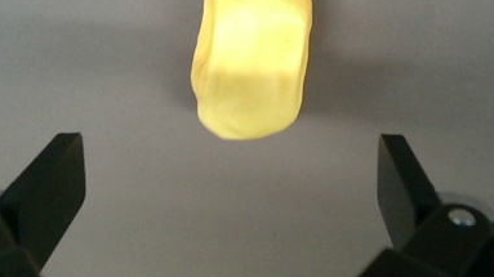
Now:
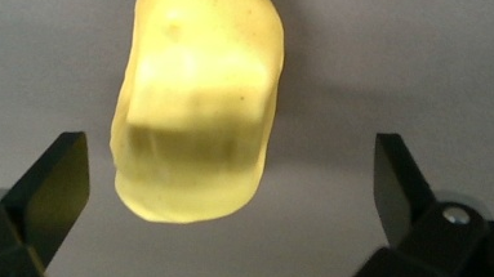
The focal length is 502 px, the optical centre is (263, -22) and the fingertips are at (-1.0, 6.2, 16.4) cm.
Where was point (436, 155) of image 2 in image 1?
[445, 117]
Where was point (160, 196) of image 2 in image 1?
[232, 117]
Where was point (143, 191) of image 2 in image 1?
[220, 114]
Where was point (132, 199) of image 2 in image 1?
[211, 120]
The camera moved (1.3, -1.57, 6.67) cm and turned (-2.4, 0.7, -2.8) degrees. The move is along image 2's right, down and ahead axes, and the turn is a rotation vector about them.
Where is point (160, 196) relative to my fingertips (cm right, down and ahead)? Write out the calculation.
In image 1: (232, 117)
Lens distortion: small
With the camera's turn undone = (232, 117) rotated by (2.4, -0.7, 2.8) degrees = (220, 93)
Shift in y = 93 - 196 = -103 px
Pixels from centre = 93 - (-22) = 115 px
Depth = (focal length * move down - pixels from centre * move ahead) / shift = (502 * (-1.57) - 115 * 6.67) / (-103) = (-788.14 - 767.05) / (-103) = -1555.19 / (-103) = 15.1 cm
Right of the camera = (x - centre x) * depth / focal length = (160 - 263) * 15.1 / 502 = -3.1 cm
Down from the camera = (y - centre y) * depth / focal length = (196 - (-22)) * 15.1 / 502 = 6.6 cm
From the fingertips = (right, down, depth) - fingertips = (-3.1, 6.6, 15.1) - (-1.0, 6.2, 16.4) = (-2.1, 0.4, -1.3) cm
Between the fingers? maybe
